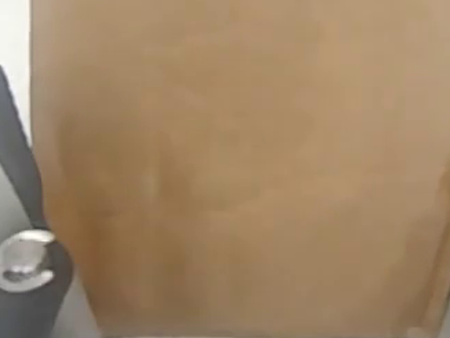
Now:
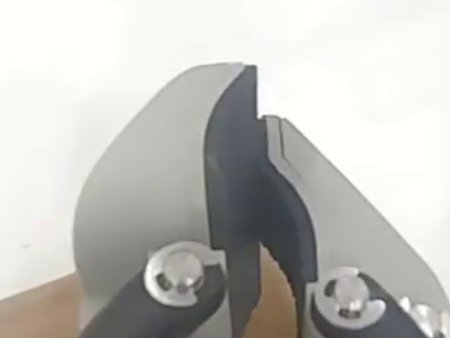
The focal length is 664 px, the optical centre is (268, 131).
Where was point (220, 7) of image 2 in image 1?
hidden
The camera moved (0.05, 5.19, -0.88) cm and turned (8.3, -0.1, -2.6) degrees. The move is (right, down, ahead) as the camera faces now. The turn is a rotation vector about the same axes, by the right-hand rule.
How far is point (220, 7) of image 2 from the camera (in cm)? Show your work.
Match in image 1: hidden, so can't triangulate
Depth by eye ≈ 29.2 cm
